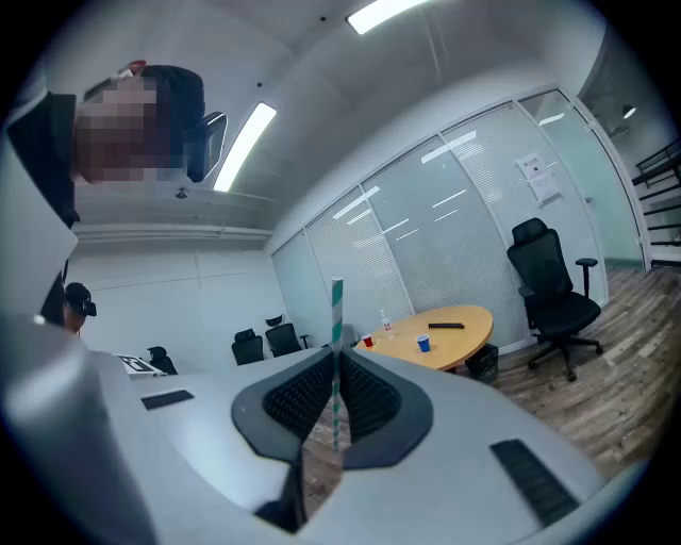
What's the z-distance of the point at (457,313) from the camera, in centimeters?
~104.4 centimeters
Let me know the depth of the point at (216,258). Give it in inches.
~96.0 inches
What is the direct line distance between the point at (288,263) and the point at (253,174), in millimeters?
~1774 millimeters
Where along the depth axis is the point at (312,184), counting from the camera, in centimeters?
~234.6 centimeters
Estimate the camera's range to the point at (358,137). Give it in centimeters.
~183.8 centimeters
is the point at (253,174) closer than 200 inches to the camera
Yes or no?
yes
